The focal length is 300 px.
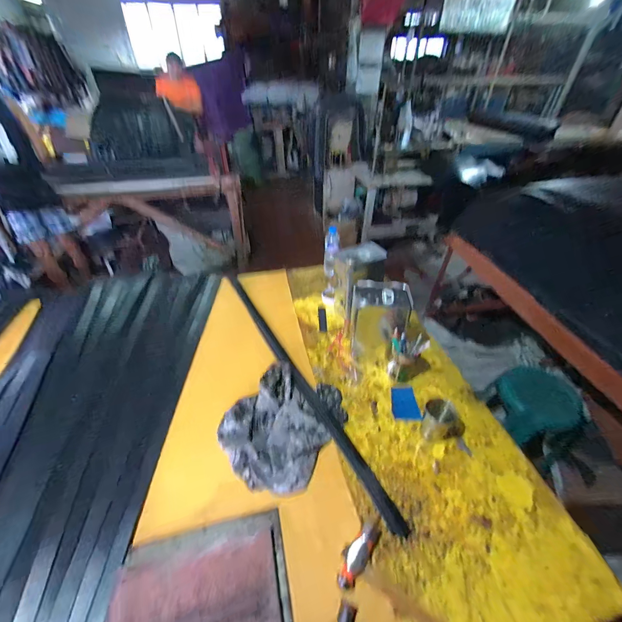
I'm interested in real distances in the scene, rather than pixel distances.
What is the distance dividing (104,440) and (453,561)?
0.79 metres

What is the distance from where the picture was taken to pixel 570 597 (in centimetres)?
50.9

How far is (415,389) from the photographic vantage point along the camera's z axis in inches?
32.85

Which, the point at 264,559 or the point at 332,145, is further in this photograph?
the point at 332,145

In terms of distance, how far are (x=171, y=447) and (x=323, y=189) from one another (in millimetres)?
2516

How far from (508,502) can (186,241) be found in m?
2.35

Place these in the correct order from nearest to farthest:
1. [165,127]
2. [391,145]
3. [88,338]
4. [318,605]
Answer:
[318,605] < [88,338] < [391,145] < [165,127]

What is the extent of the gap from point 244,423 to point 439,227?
7.783 feet

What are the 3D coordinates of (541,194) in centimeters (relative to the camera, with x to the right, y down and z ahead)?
(96.5, -48.9, 123.4)

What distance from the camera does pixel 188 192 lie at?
6.937 ft

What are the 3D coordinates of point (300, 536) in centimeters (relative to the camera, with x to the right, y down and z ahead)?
(-2.2, 44.8, 58.7)

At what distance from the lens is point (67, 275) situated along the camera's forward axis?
2032 mm

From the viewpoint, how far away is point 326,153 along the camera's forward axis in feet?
8.26

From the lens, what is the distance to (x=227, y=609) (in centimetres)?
49.3

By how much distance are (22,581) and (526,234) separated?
190.7cm

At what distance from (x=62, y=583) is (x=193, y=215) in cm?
212.6

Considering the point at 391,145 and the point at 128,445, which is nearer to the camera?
the point at 128,445

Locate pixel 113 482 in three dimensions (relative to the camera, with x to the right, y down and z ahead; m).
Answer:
(-0.429, 0.372, 0.641)

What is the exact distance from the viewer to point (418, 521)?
1.967 ft

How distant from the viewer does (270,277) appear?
1.25 metres

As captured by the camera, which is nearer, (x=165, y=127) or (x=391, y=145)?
(x=391, y=145)

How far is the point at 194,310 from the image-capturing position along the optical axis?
1.12 meters

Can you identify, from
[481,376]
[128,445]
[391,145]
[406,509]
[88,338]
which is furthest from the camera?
[391,145]
